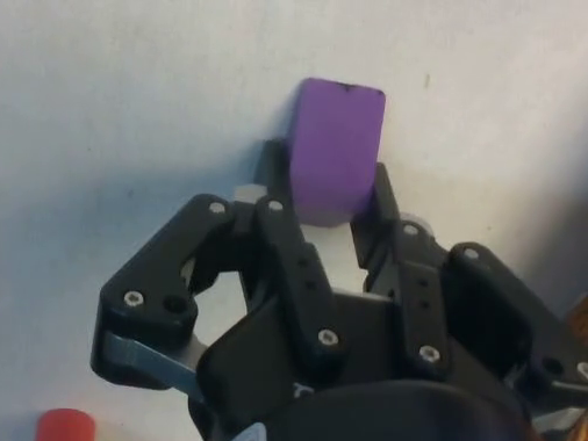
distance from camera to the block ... 24 centimeters
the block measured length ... 5 centimeters
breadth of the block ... 3 centimeters
